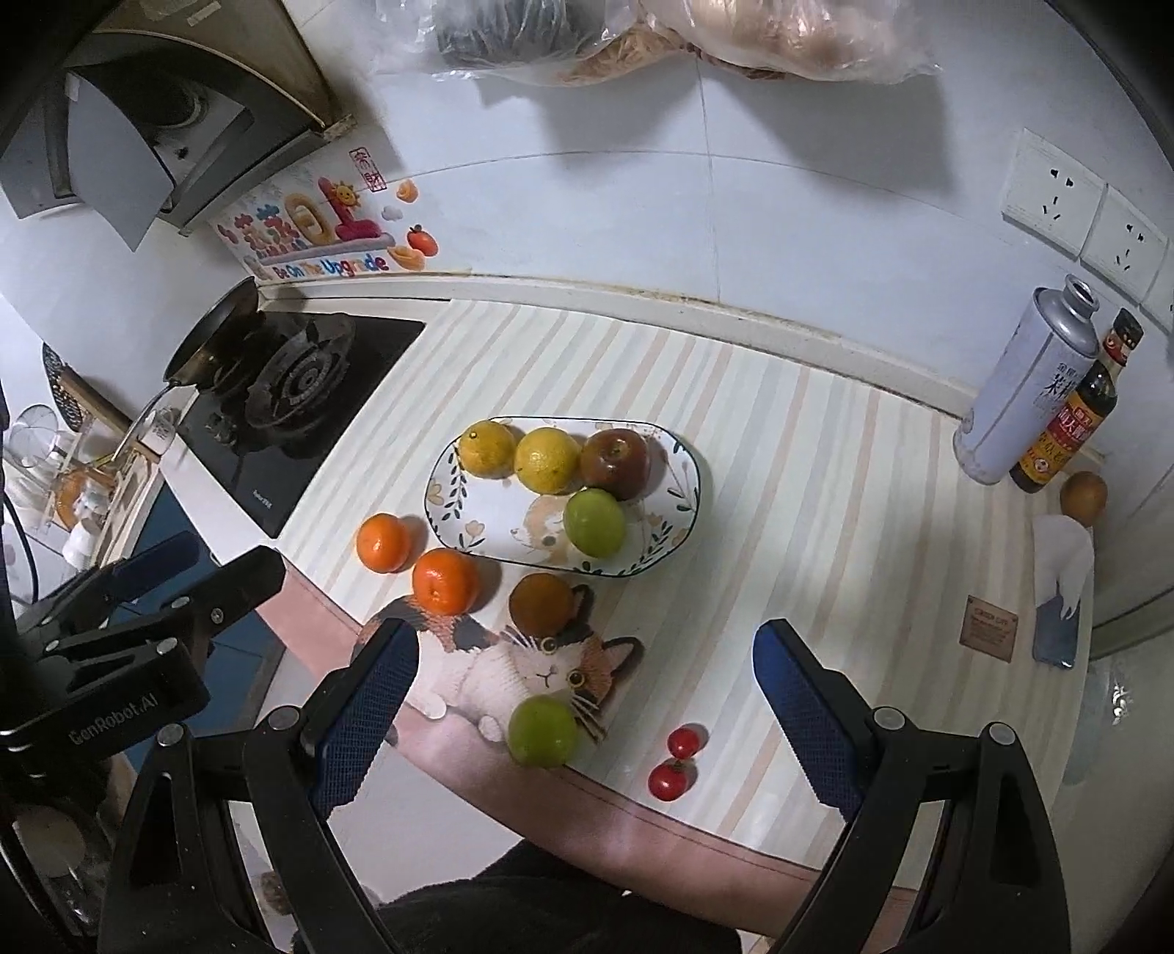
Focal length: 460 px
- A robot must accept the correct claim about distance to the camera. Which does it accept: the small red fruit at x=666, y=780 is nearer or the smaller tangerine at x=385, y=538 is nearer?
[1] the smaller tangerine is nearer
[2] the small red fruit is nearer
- 2
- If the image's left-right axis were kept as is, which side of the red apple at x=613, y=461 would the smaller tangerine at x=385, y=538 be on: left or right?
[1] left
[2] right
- 1
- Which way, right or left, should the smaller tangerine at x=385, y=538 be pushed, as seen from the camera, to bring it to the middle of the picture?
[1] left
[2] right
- 2
